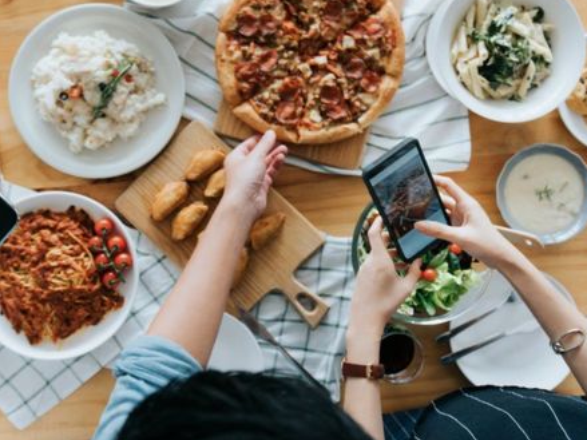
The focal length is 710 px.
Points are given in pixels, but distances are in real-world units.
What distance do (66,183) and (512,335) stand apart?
54.5 inches

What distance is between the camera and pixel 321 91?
2.08 metres

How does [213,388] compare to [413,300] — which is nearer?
[213,388]

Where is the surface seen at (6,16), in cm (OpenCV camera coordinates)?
(-84, -59, 209)

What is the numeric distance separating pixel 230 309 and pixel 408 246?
57cm

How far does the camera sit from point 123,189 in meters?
2.14

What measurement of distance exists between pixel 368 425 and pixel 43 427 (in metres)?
0.96

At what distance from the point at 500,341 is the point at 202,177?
100 centimetres

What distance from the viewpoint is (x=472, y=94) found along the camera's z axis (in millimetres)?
2075

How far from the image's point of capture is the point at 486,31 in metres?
2.05

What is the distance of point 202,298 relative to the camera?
71.0 inches

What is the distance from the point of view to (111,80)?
6.53 feet

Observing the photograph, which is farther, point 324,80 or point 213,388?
point 324,80

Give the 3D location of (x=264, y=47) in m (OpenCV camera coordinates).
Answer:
(-0.09, -0.51, 2.10)

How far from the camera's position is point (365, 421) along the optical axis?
5.89 feet

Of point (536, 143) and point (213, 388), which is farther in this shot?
point (536, 143)

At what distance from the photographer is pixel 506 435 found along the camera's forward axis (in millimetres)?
1851

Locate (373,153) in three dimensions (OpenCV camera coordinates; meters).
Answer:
(0.24, -0.20, 2.15)

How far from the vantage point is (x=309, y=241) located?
211cm

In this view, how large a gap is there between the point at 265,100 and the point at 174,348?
2.62 ft

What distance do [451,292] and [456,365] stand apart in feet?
0.87
